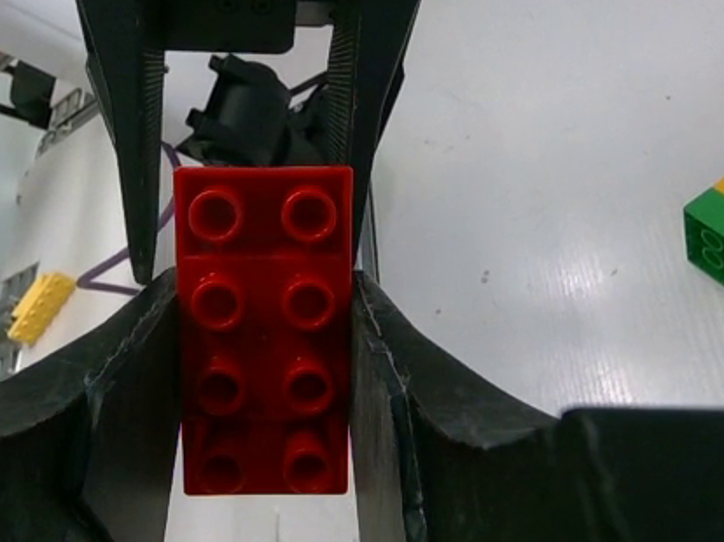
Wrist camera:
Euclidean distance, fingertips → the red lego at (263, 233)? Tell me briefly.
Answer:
The gap between the jaw tips and the red lego at (263, 233) is about 1.1 in.
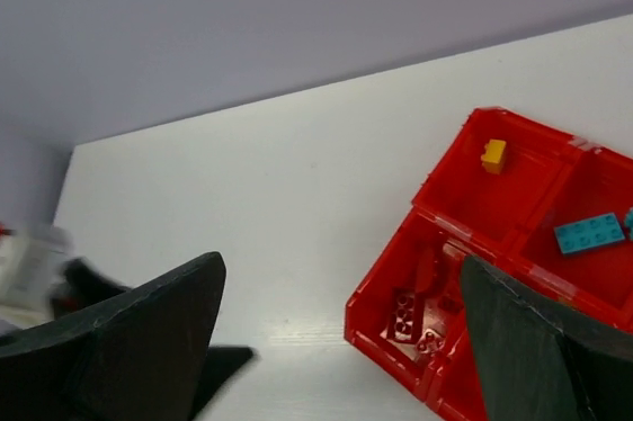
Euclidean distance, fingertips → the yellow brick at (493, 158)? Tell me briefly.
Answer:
The gap between the jaw tips and the yellow brick at (493, 158) is about 16.9 in.
